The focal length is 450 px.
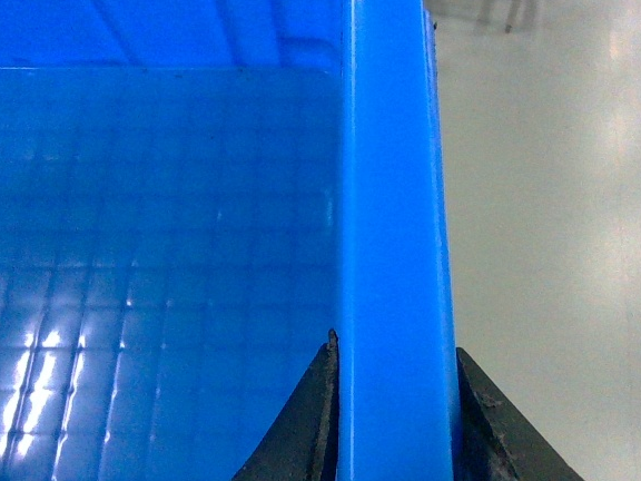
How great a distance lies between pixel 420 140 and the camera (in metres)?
0.08

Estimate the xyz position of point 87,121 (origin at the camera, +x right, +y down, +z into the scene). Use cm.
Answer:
(-14.2, -7.2, 27.8)

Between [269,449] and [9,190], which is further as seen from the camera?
[9,190]

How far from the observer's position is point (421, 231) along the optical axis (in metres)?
0.08

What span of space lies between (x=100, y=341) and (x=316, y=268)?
116 mm

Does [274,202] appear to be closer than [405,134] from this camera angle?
No

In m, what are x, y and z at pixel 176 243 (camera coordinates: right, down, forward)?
(-0.077, 0.002, 0.242)

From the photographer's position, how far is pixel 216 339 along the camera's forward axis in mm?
226

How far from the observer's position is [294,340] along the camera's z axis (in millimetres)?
227

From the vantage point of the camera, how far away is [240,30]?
0.25m

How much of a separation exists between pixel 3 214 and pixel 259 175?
0.15 meters

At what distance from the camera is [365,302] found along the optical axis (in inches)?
2.97

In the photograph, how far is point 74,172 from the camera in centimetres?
26.9

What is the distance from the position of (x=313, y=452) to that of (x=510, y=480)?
0.097 ft

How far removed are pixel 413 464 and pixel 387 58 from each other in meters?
0.07

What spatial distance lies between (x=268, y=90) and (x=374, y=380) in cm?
23.8

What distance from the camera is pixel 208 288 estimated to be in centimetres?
23.4

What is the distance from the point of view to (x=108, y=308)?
23.5cm

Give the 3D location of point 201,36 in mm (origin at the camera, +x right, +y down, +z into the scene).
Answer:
(-67, -116, 257)

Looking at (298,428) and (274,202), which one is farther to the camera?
(274,202)
